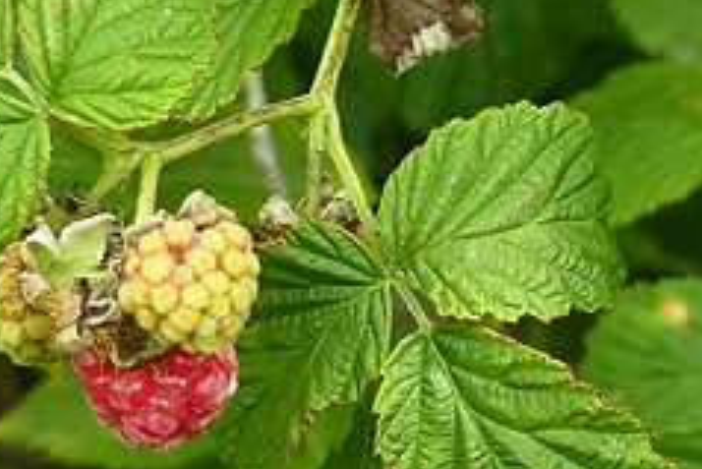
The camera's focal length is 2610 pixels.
Going straight from the ripe red raspberry at (157,393) to the unripe green raspberry at (190,278) covers 19 millimeters.
The distance from the camera to the ripe red raspberry at (157,393) is 281 millimeters.
The z-distance from the camera to point (54,302) is 279 millimeters.
The depth of the berry cluster at (131,314) is 275 millimeters.
From the look of it, the unripe green raspberry at (190,278) is 268 millimeters from the camera.
A straight line from the berry cluster at (131,314) to point (505,405) would be 45 millimeters long.
A string stretched from point (60,296) to point (54,302) would measure 2 millimeters.
From the lens, point (60,296) is about 277 millimeters away.
